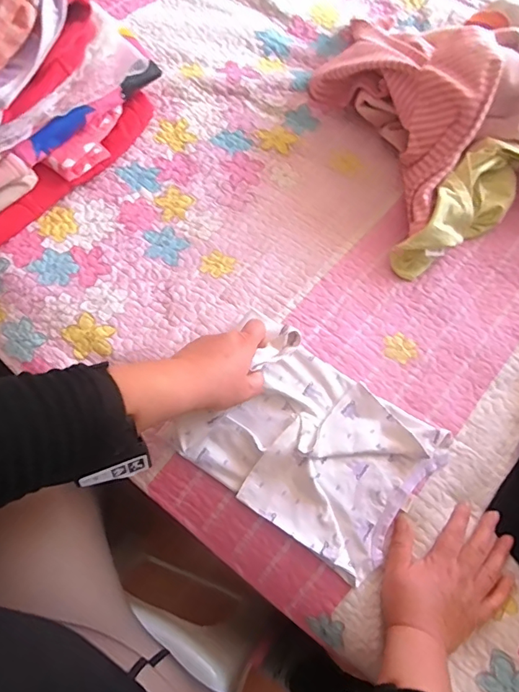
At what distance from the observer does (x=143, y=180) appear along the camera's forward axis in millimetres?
653

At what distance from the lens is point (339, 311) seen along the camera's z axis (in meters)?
0.589

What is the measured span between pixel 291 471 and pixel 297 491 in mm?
22

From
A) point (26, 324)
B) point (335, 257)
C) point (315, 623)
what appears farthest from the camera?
point (335, 257)

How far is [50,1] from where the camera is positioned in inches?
19.48

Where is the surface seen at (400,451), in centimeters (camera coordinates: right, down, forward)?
(15.5, 11.6, 51.5)

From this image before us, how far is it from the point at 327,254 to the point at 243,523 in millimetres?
349

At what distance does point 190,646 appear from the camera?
525 mm

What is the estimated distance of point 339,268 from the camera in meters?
0.609

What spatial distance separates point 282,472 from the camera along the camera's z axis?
1.671 ft

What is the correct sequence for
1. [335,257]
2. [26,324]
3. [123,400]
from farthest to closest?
[335,257]
[26,324]
[123,400]

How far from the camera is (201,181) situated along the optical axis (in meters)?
0.659

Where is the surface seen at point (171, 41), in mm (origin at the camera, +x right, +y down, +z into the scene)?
(-133, -461, 732)

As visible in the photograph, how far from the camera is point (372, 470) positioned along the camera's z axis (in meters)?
0.515

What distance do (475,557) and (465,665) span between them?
4.14 inches

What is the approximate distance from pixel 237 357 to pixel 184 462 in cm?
15.0

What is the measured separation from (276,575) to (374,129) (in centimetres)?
61.1

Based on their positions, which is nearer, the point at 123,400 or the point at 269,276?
the point at 123,400

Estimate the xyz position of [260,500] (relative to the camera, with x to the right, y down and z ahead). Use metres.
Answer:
(0.001, 0.166, 0.503)

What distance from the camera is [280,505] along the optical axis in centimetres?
50.1

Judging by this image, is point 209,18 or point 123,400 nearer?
point 123,400

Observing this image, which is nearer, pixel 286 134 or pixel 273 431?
pixel 273 431

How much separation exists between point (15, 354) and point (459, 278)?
1.838ft
